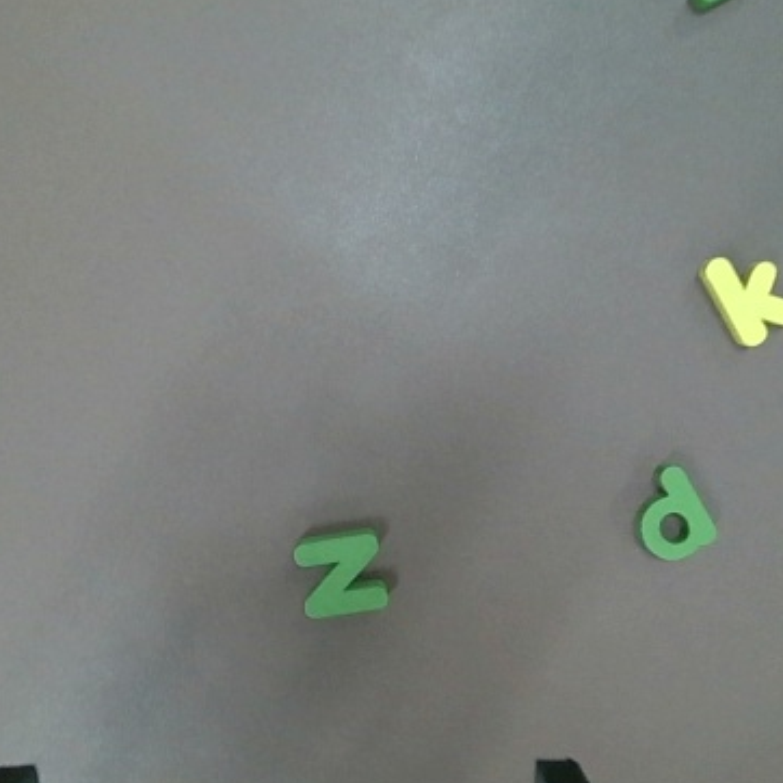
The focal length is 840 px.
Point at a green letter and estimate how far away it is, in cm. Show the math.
Location: (678, 500)
Opposite edges: (639, 531), (699, 497)
Apparent size = √((699 - 639)² + (531 - 497)²) = 69 px
True size ≈ 2.4 cm
Distance = focal length × true size / apparent size = 840 × 2.4 / 69 = 29.2 cm
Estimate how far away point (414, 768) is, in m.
0.33
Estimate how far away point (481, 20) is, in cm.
27.9
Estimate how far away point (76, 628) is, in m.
0.33
